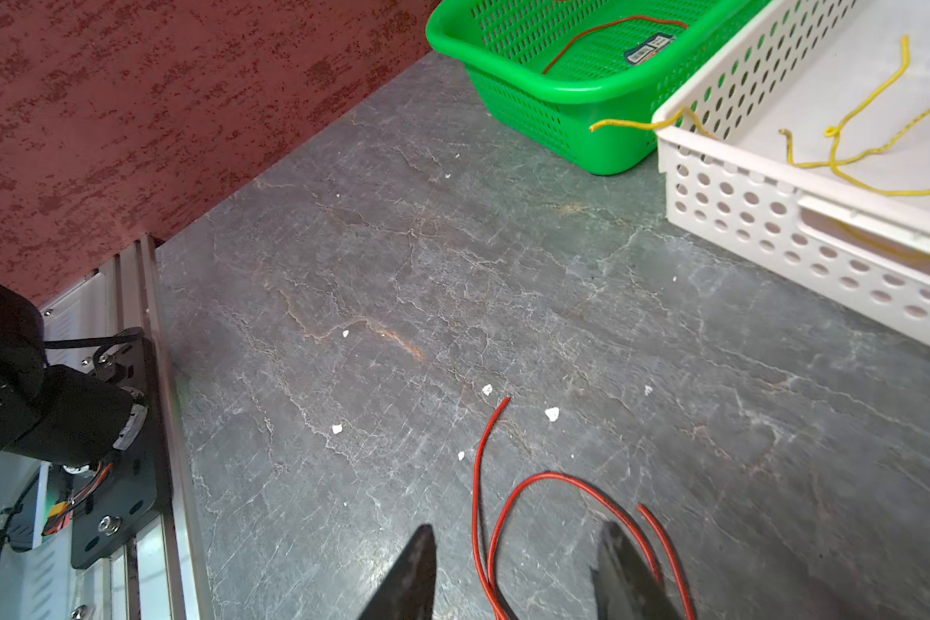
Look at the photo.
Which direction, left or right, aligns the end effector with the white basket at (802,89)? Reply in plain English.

From the hand's current position, the white basket at (802,89) is to the right.

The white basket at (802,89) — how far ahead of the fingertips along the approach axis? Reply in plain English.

The fingertips would come level with the white basket at (802,89) after a forward move of 31 cm.

